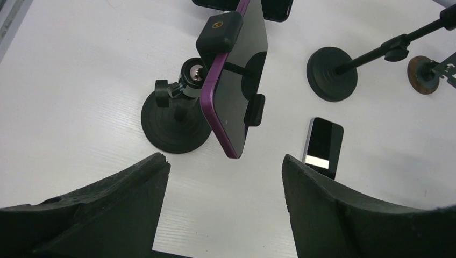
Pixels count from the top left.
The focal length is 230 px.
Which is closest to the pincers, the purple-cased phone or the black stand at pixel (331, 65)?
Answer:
purple-cased phone
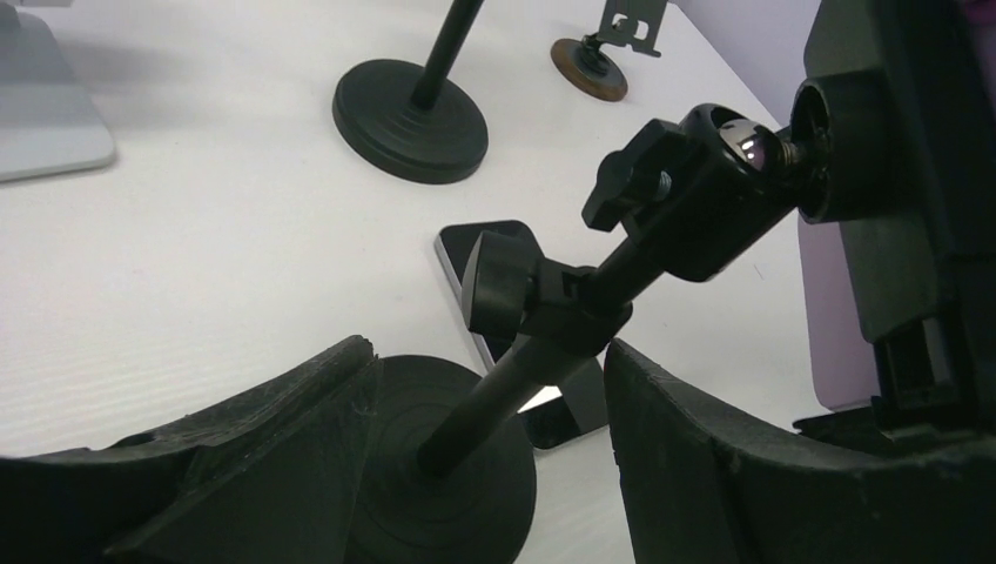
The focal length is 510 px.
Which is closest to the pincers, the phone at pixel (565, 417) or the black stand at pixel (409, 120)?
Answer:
phone
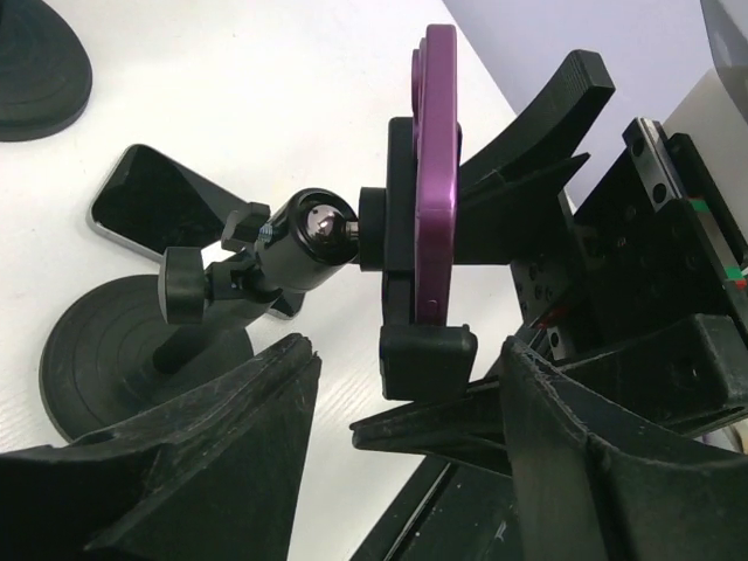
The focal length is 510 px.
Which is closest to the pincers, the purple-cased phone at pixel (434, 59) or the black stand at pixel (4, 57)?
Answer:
purple-cased phone
